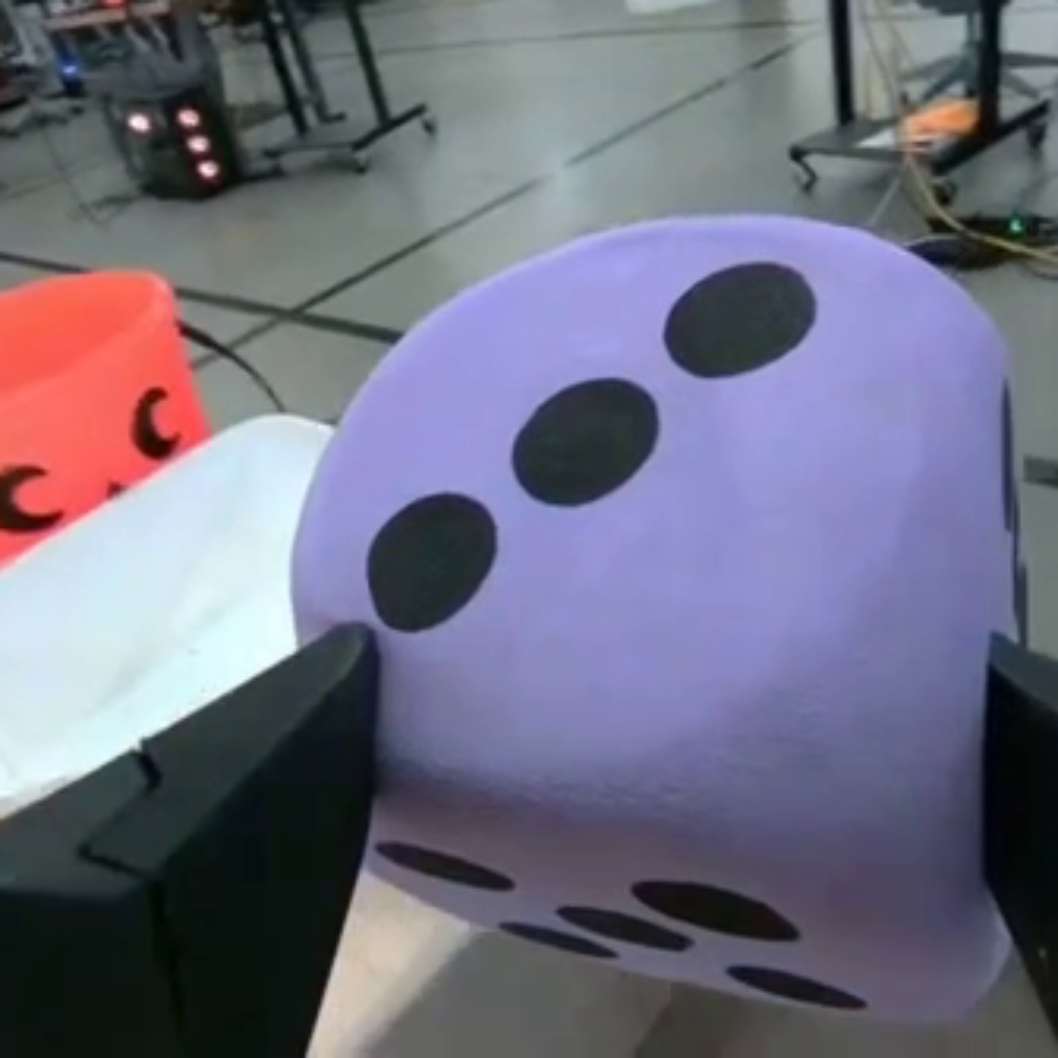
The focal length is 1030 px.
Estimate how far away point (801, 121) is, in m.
3.840
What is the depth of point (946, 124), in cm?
313.6
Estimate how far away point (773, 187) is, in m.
3.314
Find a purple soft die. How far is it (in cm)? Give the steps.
Location: (656, 533)
Opposite edges: (296, 608), (1008, 621)
Span in the image = √((1008 - 296)² + (621 - 608)²) = 712 px
Physical span ≈ 7.2 cm
Depth = focal length · physical span / span in the image = 1030 · 7.2 / 712 = 10.4 cm
